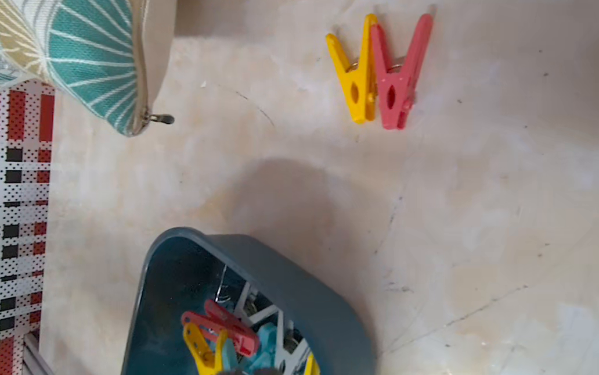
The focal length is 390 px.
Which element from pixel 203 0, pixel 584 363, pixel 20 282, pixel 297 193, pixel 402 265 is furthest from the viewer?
pixel 20 282

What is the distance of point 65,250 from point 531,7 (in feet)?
1.707

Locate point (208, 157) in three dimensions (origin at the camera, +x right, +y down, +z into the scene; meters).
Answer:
(-0.076, -0.023, 0.315)

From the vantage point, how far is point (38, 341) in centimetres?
57.1

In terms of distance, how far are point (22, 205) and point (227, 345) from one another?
18.68 inches

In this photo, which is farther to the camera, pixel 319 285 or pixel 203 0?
pixel 203 0

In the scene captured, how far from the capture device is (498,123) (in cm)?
20.0

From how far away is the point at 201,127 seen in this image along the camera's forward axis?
0.320 metres

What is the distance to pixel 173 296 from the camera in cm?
28.4

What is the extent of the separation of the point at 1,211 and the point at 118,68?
0.462 m

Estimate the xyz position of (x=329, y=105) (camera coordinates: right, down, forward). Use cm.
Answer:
(1.7, -4.8, 25.0)

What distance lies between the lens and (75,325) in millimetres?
461

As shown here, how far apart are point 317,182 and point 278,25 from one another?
10.7 centimetres

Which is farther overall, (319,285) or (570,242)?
(319,285)

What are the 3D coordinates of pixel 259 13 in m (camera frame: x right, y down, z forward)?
(-0.031, -0.118, 0.282)

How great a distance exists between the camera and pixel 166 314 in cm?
28.4

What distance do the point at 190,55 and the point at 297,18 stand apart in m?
0.113

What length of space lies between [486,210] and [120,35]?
21.3 centimetres

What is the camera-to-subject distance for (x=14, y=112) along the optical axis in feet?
1.662

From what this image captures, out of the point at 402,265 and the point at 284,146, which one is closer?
the point at 402,265

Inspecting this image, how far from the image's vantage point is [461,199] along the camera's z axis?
21.0cm

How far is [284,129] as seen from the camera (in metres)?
0.271

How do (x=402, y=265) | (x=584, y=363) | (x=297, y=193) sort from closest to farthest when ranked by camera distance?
(x=584, y=363), (x=402, y=265), (x=297, y=193)
